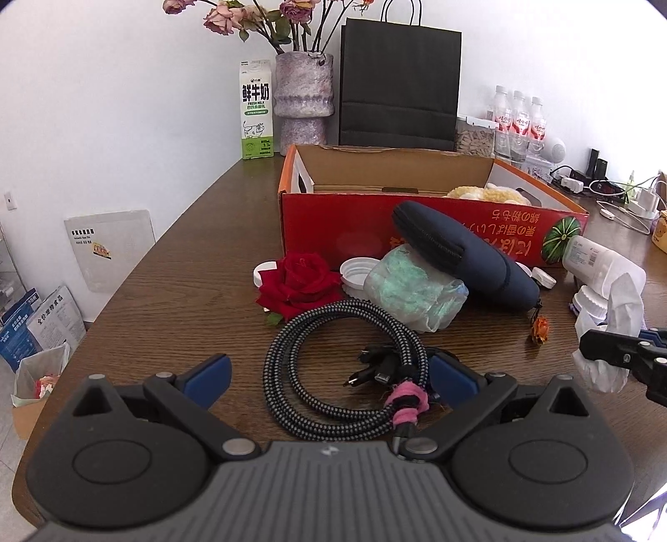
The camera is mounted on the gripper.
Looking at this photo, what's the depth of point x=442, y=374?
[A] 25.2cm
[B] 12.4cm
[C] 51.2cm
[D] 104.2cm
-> [B] 12.4cm
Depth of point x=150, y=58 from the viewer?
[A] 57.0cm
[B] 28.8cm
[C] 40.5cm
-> [A] 57.0cm
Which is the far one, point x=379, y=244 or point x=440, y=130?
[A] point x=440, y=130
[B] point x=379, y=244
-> [A] point x=440, y=130
